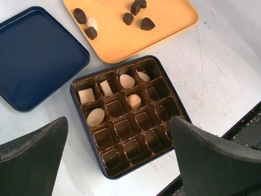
The camera's distance to the dark blue box at (79, 110) comes out to 29.5 cm.
From the lens, pixel (151, 121) is about 35.1 cm away.
Pixel (2, 165) has a depth from the camera of 6.4 cm.
From where the picture was taken, pixel (72, 79) is about 36.1 cm away.
Comparing pixel (62, 178) and pixel (258, 172), the more distant object is pixel (62, 178).
